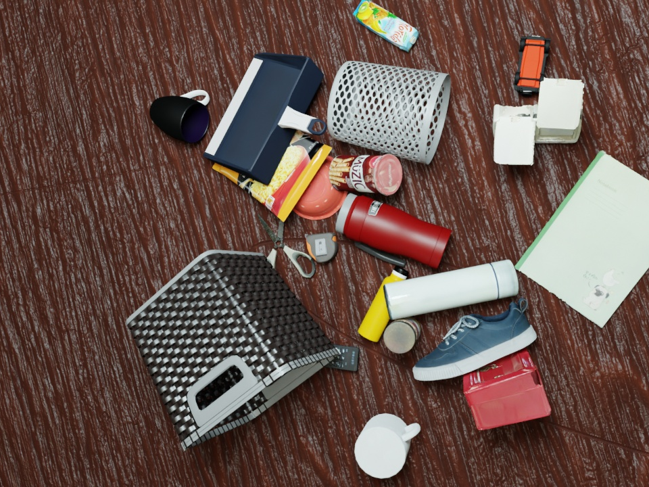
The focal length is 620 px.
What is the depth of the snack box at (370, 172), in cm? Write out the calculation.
Opposite edges: (328, 174), (402, 174)
Physical span ≈ 13.4 cm
Apparent span = 402 - 328 = 74 px
Depth = focal length · physical span / apparent span = 620 · 13.4 / 74 = 112.3 cm
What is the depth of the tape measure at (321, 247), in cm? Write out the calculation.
Opposite edges: (305, 246), (337, 246)
Physical span ≈ 6.2 cm
Apparent span = 337 - 305 = 32 px
Depth = focal length · physical span / apparent span = 620 · 6.2 / 32 = 120.1 cm
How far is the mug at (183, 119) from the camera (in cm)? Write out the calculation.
Opposite edges: (150, 116), (209, 116)
Physical span ≈ 11.9 cm
Apparent span = 209 - 150 = 59 px
Depth = focal length · physical span / apparent span = 620 · 11.9 / 59 = 125.1 cm
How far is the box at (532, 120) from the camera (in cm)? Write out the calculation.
Opposite edges: (493, 121), (581, 121)
Physical span ≈ 14.4 cm
Apparent span = 581 - 493 = 88 px
Depth = focal length · physical span / apparent span = 620 · 14.4 / 88 = 101.5 cm
